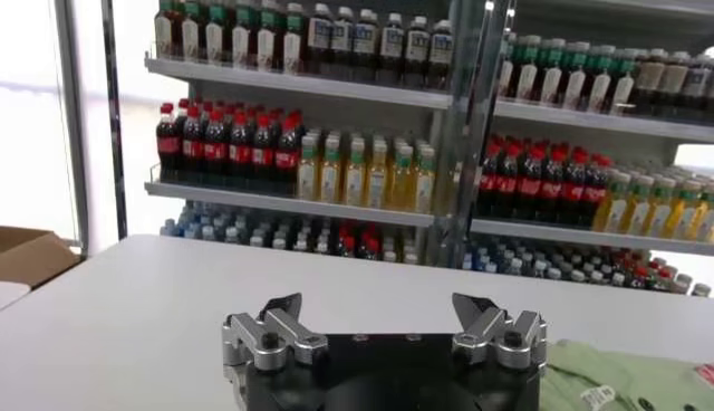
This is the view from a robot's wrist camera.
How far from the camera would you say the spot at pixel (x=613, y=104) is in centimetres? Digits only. 110.0
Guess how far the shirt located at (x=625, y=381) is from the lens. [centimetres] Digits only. 36.3
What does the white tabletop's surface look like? Plain and smooth
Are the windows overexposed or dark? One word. Overexposed
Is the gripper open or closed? It is open
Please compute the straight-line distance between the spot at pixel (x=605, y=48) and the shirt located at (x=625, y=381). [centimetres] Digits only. 106.0
